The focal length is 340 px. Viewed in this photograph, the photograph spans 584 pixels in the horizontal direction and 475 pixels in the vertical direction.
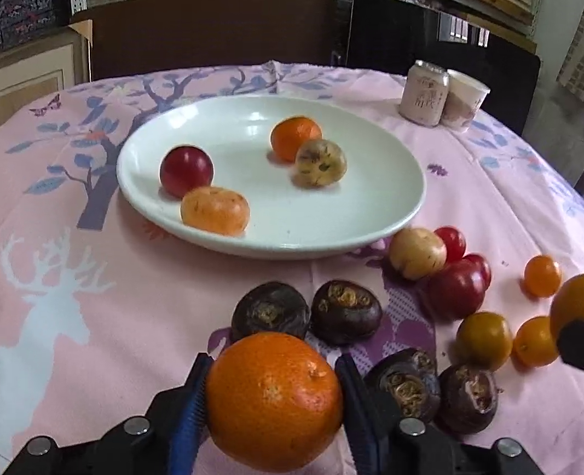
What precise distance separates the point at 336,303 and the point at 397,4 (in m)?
1.175

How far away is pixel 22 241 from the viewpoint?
20.3 cm

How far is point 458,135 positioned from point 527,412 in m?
0.409

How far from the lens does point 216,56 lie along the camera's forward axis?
3.281ft

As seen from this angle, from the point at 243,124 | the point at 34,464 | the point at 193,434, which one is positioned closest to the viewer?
the point at 34,464

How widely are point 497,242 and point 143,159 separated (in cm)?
32.8

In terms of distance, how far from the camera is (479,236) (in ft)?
0.913

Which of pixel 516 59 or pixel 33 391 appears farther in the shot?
pixel 516 59

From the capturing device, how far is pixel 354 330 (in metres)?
0.173

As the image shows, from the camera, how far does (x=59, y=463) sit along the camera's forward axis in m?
0.053

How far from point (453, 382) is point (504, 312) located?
0.102m

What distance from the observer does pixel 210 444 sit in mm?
133

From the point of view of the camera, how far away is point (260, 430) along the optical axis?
8.2cm

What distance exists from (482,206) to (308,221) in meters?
0.204

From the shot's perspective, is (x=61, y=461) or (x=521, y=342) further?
(x=521, y=342)

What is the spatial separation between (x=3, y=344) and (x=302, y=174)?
0.251 meters

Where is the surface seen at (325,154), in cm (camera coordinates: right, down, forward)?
(2.7, -6.6, 25.9)

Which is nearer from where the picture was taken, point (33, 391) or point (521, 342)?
point (33, 391)

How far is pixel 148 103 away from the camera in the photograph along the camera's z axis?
1.344 ft

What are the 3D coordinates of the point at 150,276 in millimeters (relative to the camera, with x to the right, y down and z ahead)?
(-91, 23, 202)

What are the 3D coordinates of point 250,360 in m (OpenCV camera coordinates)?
(-0.012, 0.036, 0.094)

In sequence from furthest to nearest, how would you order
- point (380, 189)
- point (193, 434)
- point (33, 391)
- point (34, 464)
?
1. point (380, 189)
2. point (33, 391)
3. point (193, 434)
4. point (34, 464)

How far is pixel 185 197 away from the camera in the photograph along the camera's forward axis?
0.201 m
